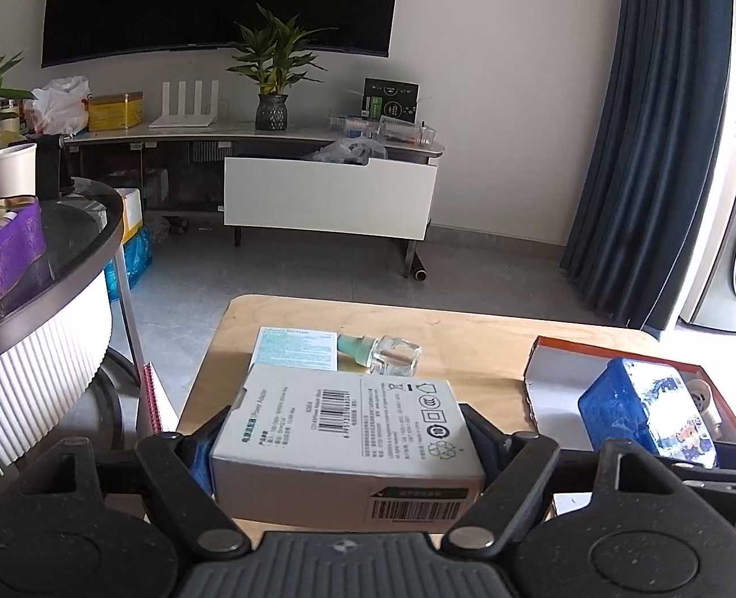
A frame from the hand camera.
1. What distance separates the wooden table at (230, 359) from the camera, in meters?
Approximately 0.367 meters.
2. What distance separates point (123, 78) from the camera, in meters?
Approximately 1.263 meters.
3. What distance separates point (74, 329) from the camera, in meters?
Approximately 0.448 meters.
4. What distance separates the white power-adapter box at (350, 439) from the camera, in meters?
Approximately 0.110 meters.
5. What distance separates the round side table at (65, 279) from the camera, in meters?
Approximately 0.350 meters.
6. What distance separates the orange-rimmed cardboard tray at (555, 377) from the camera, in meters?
Approximately 0.388 meters.
